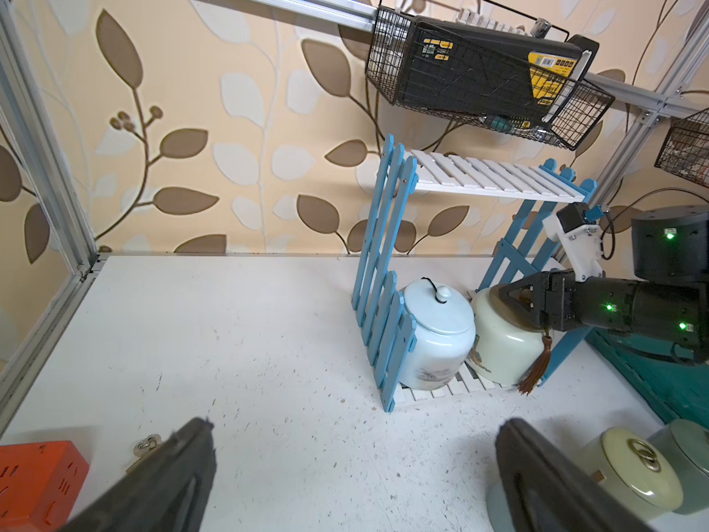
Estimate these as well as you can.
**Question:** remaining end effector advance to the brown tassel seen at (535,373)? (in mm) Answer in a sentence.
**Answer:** Counting only the direction the gripper points, the brown tassel seen at (535,373) is ahead of the jaw tips by 261 millimetres.

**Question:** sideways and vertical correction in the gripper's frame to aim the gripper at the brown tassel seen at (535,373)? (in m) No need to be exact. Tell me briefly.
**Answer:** Move the gripper 0.26 metres right and 0.25 metres down.

